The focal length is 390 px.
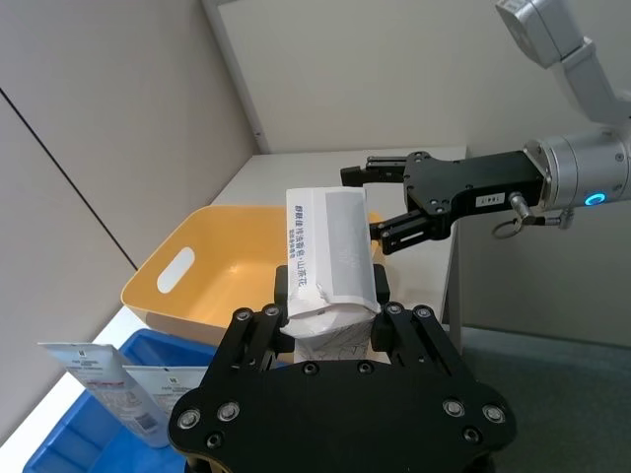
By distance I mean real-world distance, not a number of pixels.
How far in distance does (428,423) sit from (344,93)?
2.324 feet

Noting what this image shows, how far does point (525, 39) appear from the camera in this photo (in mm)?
222

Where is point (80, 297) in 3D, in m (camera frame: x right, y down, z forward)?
(-0.313, 0.080, 0.513)

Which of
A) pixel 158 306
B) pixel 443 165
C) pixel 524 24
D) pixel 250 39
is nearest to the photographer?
pixel 524 24

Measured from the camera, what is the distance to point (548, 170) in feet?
0.866

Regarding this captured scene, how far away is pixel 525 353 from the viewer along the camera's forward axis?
1.047 metres

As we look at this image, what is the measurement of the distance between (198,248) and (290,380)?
44.2cm

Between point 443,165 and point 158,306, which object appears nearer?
point 443,165

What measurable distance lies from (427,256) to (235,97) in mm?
542

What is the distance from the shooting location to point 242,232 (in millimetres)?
532

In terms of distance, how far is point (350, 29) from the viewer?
0.648 m

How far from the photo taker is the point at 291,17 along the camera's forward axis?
66.4 centimetres

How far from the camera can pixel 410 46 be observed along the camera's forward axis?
63.8 centimetres

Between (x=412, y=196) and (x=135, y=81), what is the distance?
1.631 ft

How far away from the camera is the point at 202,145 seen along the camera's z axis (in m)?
0.734

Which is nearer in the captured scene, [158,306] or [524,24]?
[524,24]

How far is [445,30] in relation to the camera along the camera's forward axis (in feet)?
1.985

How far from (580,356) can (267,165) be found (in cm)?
94.7

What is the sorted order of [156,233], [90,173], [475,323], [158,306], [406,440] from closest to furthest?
[406,440] < [158,306] < [90,173] < [156,233] < [475,323]

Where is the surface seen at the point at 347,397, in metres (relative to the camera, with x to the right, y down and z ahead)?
(0.009, 0.045, 0.109)

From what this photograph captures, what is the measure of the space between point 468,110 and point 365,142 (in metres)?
0.204

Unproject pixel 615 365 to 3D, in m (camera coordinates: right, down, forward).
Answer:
(0.768, 0.327, 0.979)
